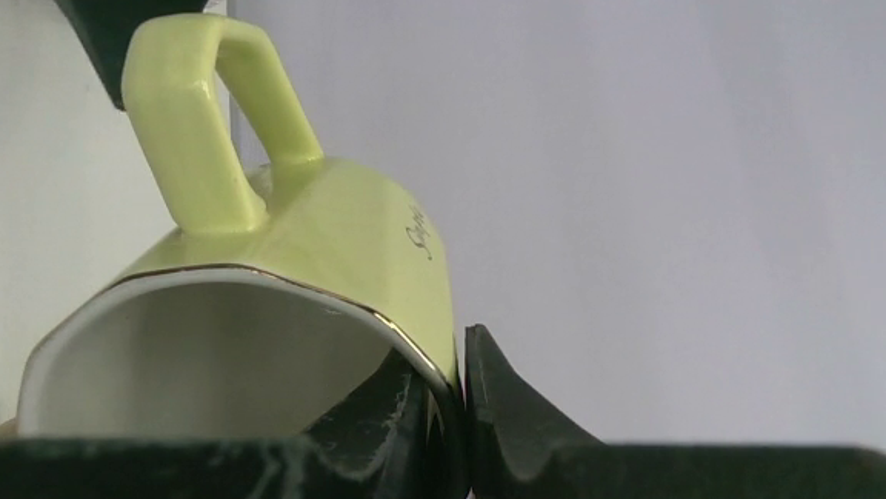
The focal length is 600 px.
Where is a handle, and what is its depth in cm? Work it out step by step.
Location: (177, 51)
Opposite edges: (170, 16), (263, 220)
Size in the image = √((263 - 170)² + (220 - 16)²) = 224 px
True size ≈ 3.9 cm
Distance = focal length · true size / size in the image = 600 · 3.9 / 224 = 10.4 cm
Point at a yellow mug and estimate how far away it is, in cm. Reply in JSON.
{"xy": [296, 271], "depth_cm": 10.1}
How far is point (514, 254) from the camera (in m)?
0.57
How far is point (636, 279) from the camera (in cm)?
53.0
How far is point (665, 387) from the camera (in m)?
0.51
